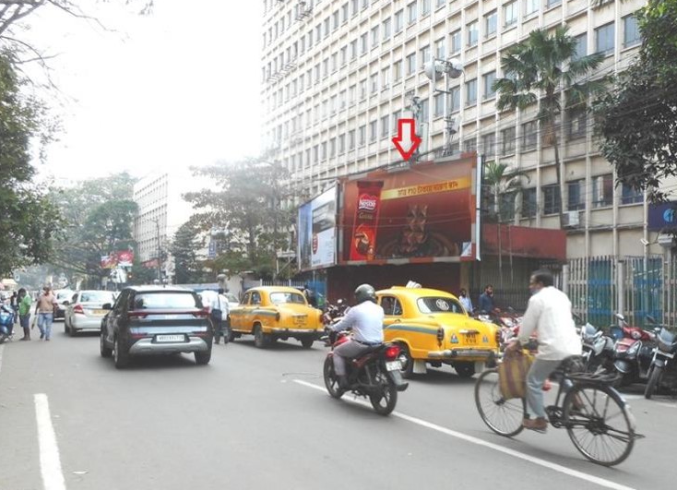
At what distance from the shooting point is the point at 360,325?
820 cm

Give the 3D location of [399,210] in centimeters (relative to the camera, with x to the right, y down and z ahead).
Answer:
(258, -143, 2691)

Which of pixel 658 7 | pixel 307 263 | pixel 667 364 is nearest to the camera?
pixel 667 364

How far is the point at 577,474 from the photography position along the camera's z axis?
5.52m

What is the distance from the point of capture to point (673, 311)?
1686 centimetres

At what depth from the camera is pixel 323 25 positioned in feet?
179

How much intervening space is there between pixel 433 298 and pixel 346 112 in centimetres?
3945

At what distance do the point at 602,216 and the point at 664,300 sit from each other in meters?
12.5

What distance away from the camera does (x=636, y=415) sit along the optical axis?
8601 mm

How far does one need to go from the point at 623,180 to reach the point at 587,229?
16369 millimetres

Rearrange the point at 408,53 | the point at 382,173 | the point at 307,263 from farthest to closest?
the point at 408,53 > the point at 307,263 > the point at 382,173

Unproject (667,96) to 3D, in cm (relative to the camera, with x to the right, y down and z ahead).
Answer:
(659, -297, 1293)

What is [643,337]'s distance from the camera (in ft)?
35.8

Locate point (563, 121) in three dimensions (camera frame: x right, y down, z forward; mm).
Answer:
(10304, -5665, 29545)

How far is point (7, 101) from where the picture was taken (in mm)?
13630

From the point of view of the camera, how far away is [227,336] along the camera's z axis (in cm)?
1829

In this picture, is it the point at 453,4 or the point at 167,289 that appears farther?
the point at 453,4

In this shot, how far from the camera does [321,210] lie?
105 feet

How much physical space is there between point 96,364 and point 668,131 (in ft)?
42.3

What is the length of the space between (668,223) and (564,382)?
1612 centimetres

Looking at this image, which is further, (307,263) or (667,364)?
(307,263)

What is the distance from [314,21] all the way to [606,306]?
144 ft

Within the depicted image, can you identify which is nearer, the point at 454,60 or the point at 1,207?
the point at 1,207
